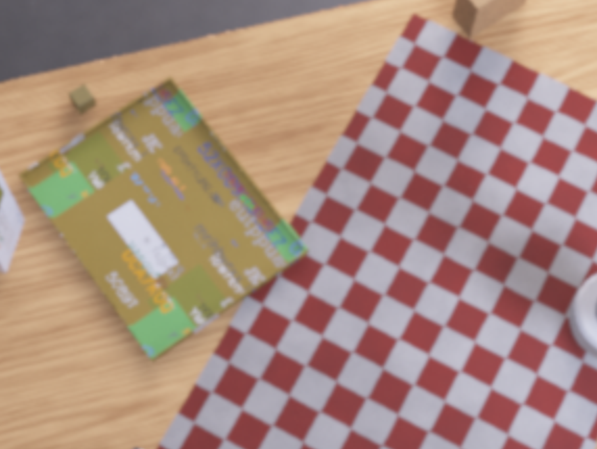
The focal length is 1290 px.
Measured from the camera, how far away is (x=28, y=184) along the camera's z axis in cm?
140.5

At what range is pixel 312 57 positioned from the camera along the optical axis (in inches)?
58.15

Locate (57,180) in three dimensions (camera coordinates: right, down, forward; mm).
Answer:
(-264, -48, 1415)

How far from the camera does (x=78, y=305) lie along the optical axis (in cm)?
136.9

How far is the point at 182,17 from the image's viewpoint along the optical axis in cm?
243.6

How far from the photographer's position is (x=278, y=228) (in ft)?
4.59

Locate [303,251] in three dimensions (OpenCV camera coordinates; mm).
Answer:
(5, 29, 1381)

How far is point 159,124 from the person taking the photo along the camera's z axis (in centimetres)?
144.1

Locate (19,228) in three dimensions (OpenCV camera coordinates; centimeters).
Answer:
(-30.0, 0.4, 139.3)

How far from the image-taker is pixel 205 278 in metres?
1.38

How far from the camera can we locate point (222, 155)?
4.684 feet

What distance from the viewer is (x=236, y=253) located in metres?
1.39
